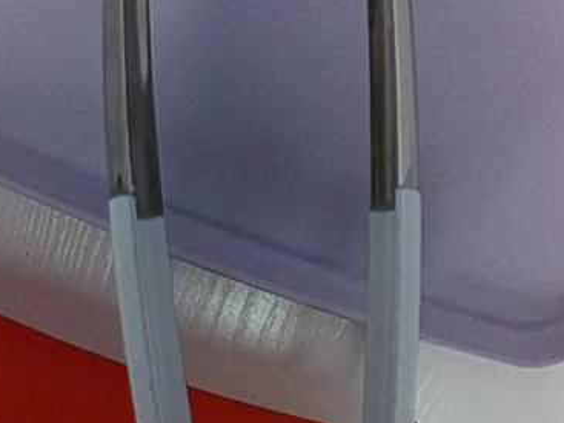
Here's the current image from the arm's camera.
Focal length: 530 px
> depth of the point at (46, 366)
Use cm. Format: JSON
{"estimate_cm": 15.2}
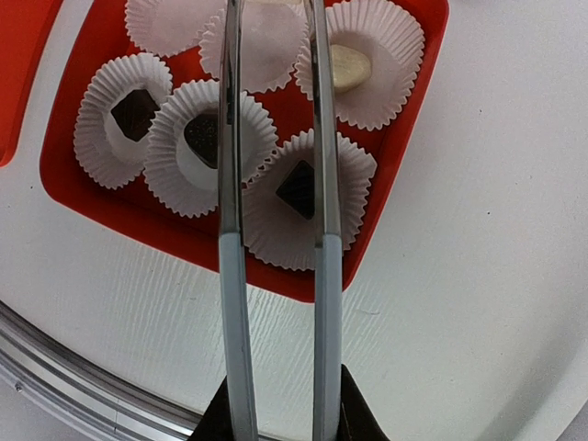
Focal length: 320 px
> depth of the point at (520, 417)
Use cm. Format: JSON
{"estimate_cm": 23.6}
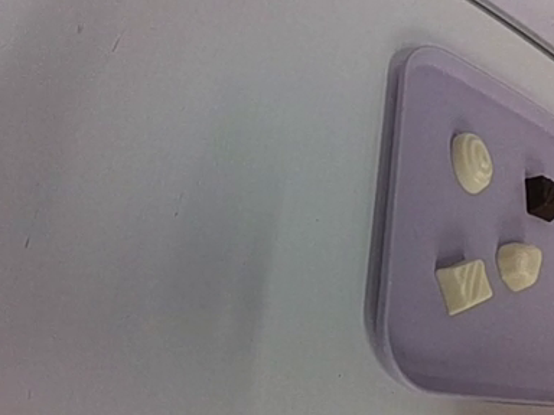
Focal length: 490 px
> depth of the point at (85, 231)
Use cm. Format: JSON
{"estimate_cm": 20.2}
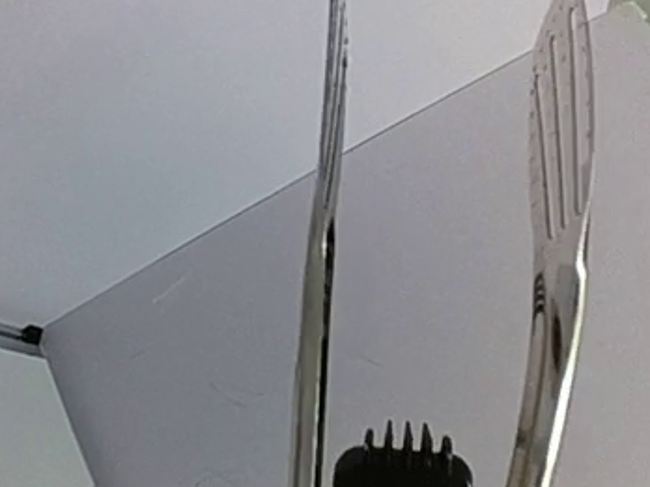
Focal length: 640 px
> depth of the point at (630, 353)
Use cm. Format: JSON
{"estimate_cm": 70.3}
